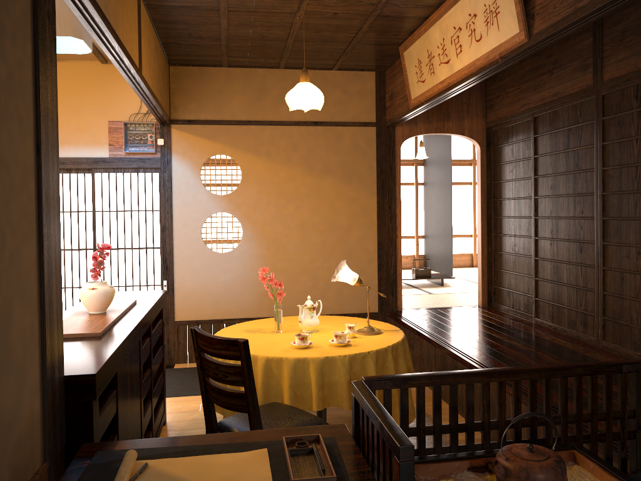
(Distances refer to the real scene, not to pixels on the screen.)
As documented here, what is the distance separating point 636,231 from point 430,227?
20.4 feet

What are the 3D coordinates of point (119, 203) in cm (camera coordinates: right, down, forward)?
(-267, -28, 737)

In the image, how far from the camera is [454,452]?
2.01 metres

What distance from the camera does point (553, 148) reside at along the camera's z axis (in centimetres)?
495

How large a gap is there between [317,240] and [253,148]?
46.3 inches

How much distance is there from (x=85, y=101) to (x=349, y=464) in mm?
4937

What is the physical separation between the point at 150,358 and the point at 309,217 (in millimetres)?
2796

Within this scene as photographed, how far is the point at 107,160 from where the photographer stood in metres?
5.53

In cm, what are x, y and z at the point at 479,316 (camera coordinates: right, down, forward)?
(162, 94, 568)

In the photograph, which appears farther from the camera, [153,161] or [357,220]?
[357,220]

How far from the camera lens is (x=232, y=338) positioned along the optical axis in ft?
8.34

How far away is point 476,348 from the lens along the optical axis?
437 centimetres

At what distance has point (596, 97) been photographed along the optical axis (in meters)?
4.33

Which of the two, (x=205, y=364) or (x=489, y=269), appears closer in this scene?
(x=205, y=364)

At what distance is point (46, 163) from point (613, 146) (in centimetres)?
392

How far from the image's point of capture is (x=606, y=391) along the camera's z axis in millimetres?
2104

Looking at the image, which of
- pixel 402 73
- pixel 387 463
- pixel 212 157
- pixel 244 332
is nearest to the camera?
pixel 387 463

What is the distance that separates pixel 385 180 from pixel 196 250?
212 cm

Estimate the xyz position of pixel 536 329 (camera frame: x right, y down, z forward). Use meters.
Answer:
(1.97, 0.95, 5.05)

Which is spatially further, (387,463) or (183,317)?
(183,317)

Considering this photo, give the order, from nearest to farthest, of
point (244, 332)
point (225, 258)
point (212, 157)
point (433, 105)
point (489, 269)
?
point (244, 332), point (433, 105), point (225, 258), point (489, 269), point (212, 157)

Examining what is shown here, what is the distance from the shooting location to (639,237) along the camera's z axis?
12.9 feet

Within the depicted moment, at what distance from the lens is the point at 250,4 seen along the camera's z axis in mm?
4040
